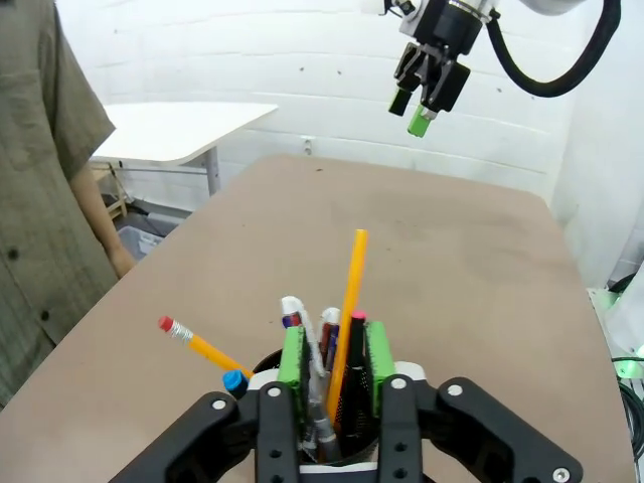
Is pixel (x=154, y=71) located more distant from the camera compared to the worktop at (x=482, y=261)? Yes
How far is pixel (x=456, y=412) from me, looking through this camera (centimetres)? Approximately 8.6 centimeters
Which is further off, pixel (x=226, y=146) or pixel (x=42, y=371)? Pixel (x=226, y=146)
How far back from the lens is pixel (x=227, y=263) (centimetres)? Approximately 43.3 centimeters
